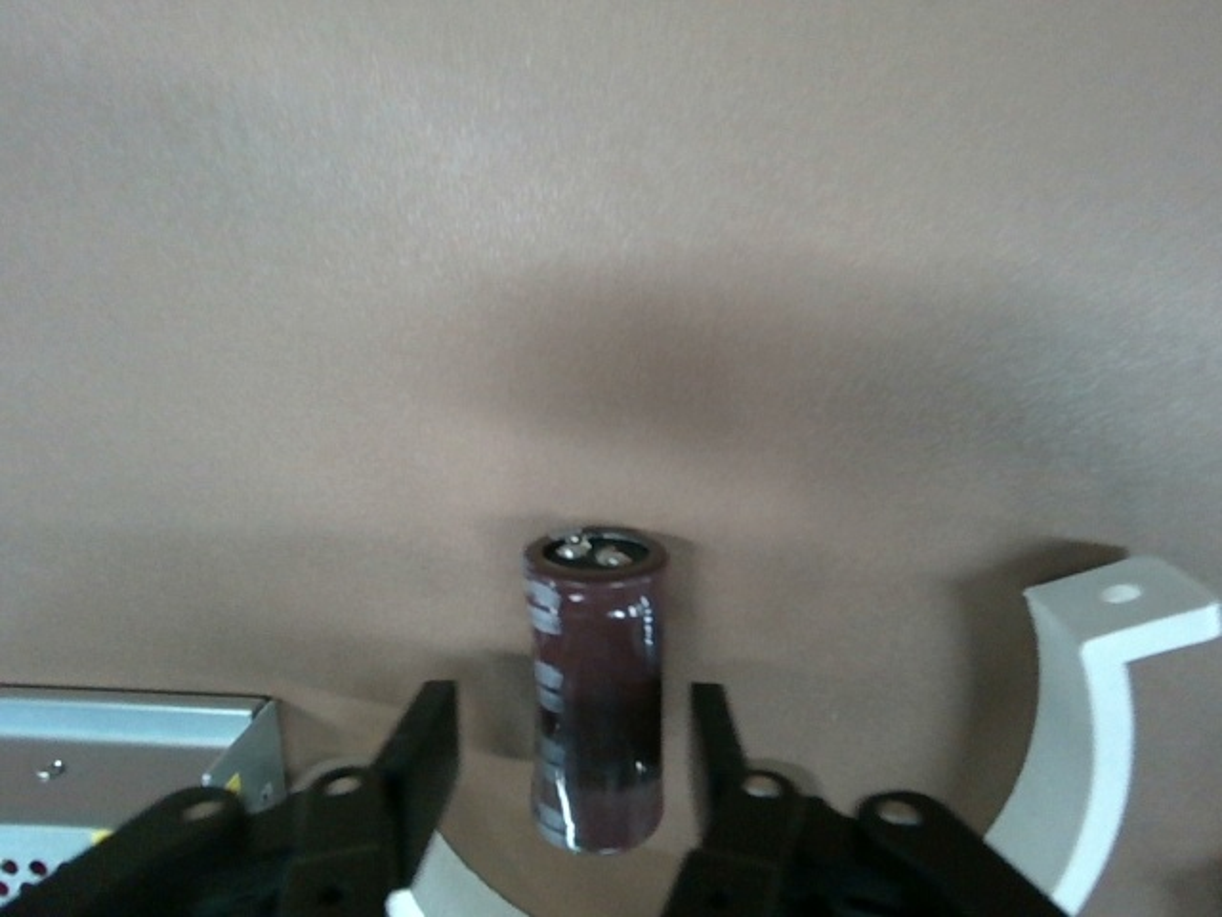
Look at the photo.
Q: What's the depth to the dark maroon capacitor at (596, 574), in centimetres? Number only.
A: 14.0
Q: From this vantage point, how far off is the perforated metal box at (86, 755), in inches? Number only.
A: 6.4
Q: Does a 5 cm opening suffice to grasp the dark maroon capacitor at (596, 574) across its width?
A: Yes.
